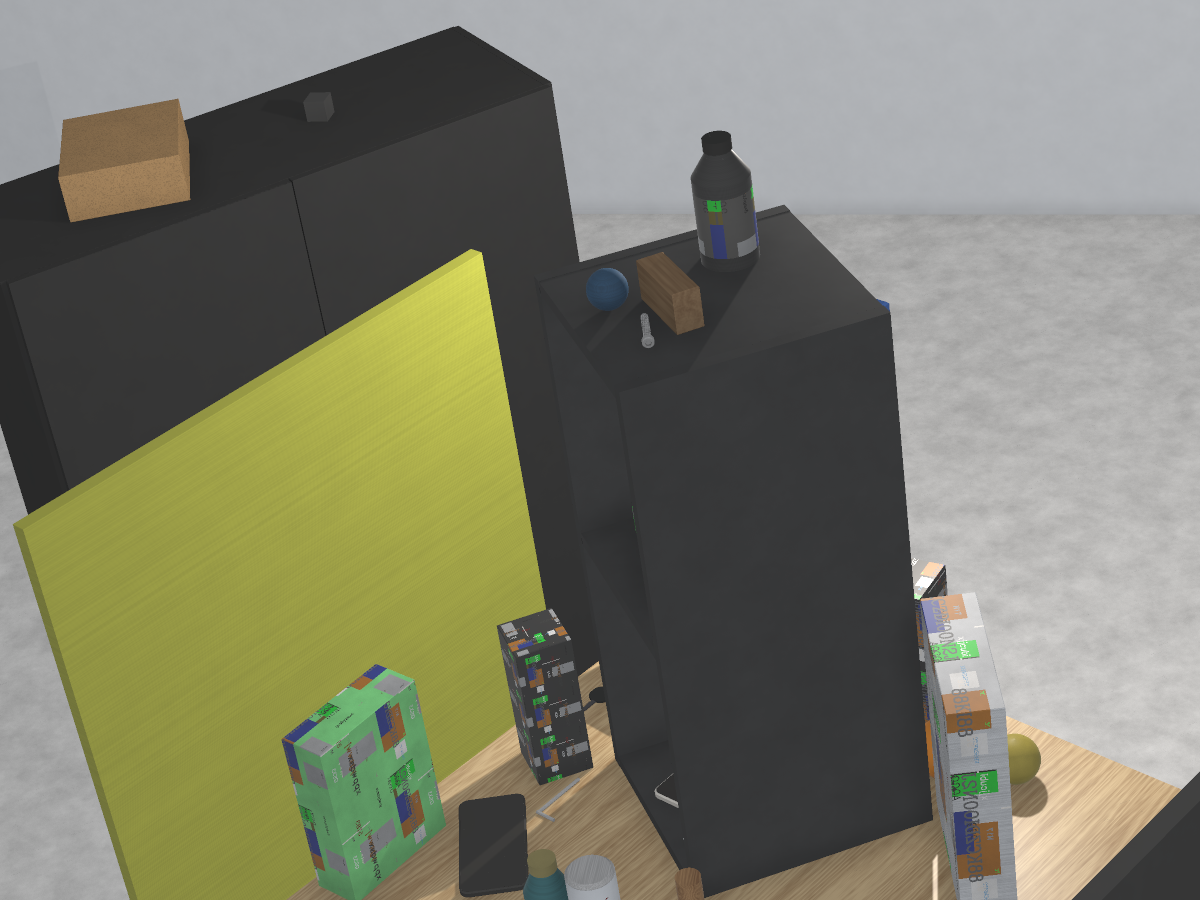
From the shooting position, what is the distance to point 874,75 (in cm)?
569.3

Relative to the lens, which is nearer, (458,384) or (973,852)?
(973,852)

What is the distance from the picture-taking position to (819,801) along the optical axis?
2.734 metres

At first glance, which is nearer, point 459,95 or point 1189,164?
point 459,95

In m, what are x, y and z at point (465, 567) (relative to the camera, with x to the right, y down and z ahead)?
(-0.180, 0.157, 3.384)

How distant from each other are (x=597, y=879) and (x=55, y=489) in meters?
1.442

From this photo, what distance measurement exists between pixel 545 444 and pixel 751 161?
197.2 centimetres

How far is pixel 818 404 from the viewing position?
2.483 m

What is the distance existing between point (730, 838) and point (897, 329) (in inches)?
111.77

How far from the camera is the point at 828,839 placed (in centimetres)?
276.5

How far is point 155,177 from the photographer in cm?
362.1

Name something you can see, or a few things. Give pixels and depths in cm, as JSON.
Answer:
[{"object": "box", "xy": [969, 748], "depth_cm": 252.9}, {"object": "hex key", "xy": [554, 799], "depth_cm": 291.5}]

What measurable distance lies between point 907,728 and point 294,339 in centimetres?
138.5

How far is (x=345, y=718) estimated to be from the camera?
2.749m

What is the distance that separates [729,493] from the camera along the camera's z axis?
249.9 centimetres

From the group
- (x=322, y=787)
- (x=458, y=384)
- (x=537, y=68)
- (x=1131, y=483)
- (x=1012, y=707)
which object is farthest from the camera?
(x=537, y=68)

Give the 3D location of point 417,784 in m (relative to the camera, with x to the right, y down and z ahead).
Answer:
(-0.205, 0.376, 2.844)

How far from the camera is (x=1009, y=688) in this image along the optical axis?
14.287 ft
